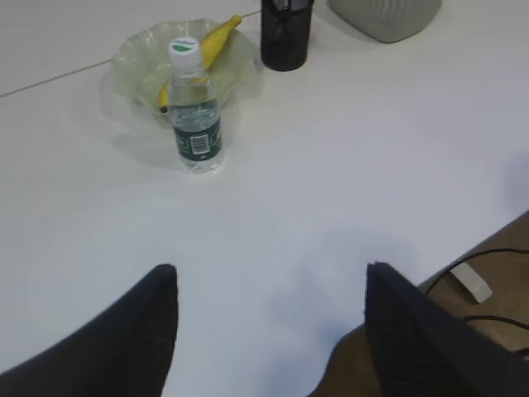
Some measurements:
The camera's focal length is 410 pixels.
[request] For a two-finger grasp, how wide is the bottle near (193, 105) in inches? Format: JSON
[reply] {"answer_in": 2.2}
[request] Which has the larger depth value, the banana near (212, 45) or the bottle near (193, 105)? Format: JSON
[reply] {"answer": "banana"}
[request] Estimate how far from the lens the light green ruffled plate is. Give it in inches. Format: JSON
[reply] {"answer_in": 25.1}
